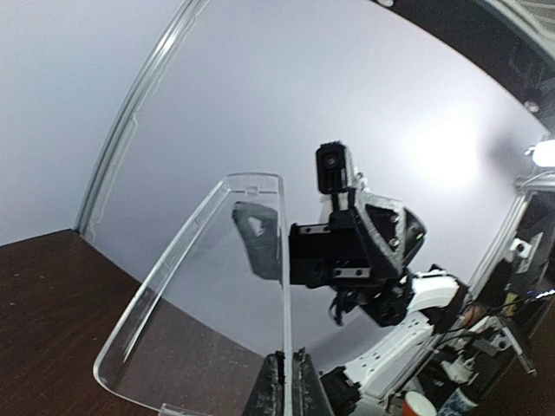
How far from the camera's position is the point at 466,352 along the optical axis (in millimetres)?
1072

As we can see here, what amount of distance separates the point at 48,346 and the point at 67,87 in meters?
0.496

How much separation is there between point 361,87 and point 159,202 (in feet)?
1.883

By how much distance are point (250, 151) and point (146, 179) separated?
28.5 cm

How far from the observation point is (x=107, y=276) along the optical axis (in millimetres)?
606

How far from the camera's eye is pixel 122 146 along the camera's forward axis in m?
0.687

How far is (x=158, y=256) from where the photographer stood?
720 millimetres

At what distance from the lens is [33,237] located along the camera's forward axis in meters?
0.525

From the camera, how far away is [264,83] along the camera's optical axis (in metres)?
0.649

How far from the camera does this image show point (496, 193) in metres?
0.629

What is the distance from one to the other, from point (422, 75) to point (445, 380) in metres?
1.204

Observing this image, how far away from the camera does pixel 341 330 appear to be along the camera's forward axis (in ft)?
2.335

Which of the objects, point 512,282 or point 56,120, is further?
point 512,282

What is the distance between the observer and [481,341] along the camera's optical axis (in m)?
0.651

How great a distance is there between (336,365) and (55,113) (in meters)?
0.919

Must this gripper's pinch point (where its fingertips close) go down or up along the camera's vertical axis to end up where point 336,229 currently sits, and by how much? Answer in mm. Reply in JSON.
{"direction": "up", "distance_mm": 41}

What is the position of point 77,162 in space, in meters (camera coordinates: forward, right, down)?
(0.594, -0.520, -0.137)

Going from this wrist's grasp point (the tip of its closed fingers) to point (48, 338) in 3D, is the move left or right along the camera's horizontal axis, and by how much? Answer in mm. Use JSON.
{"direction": "left", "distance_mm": 399}

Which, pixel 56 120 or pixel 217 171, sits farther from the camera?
pixel 217 171

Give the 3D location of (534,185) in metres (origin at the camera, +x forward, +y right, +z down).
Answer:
(0.540, 0.618, -0.080)

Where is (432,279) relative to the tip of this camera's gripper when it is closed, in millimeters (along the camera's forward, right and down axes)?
(350, 247, 53)

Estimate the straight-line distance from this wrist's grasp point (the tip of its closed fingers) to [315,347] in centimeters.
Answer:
69.9

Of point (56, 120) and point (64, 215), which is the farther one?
point (64, 215)

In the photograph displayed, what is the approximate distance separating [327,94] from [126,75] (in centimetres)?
50.6

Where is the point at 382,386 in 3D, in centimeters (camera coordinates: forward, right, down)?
(70.9, 27.8, 48.7)
